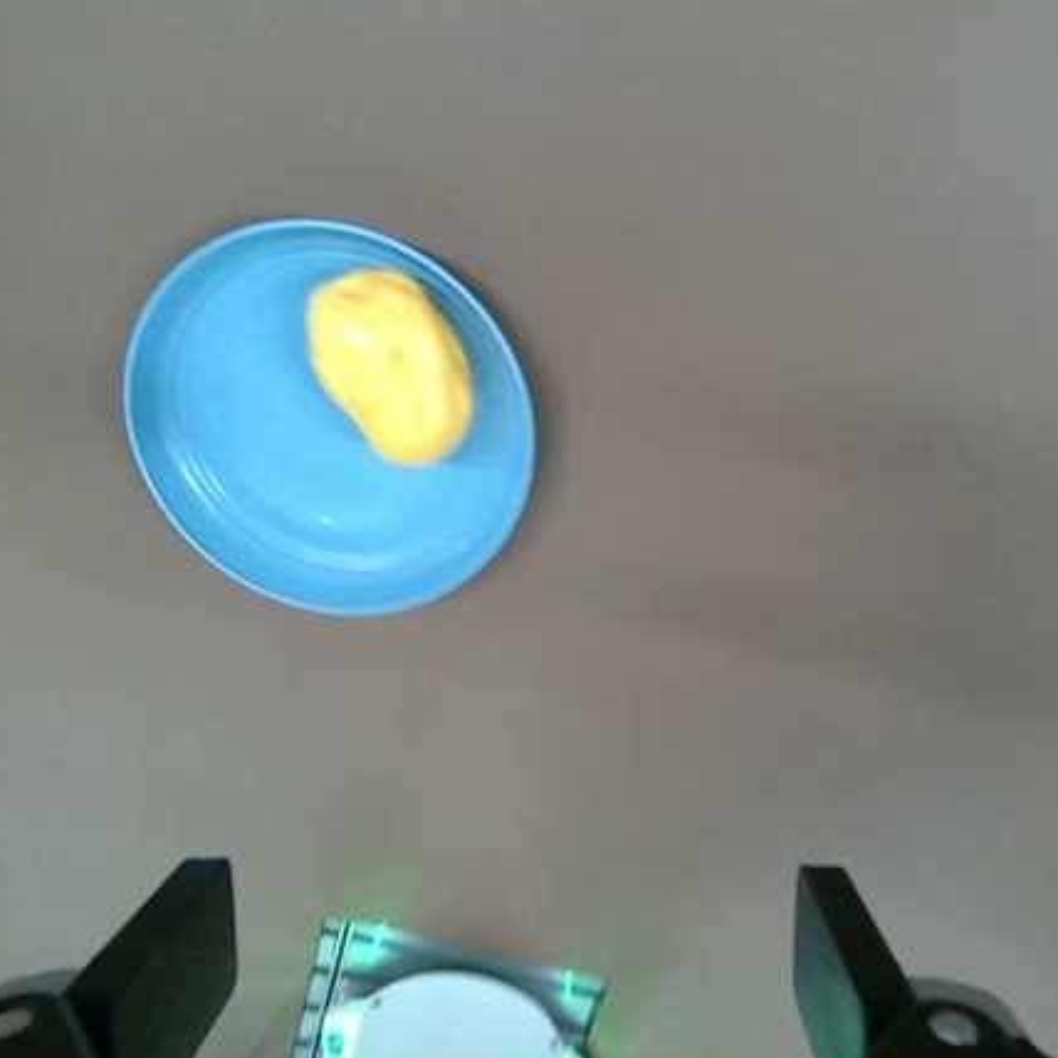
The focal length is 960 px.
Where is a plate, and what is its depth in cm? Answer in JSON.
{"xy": [287, 520], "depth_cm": 49.6}
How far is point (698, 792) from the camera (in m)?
0.567
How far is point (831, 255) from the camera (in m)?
0.435
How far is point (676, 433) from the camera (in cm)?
47.3
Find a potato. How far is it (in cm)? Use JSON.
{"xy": [389, 367], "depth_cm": 41.4}
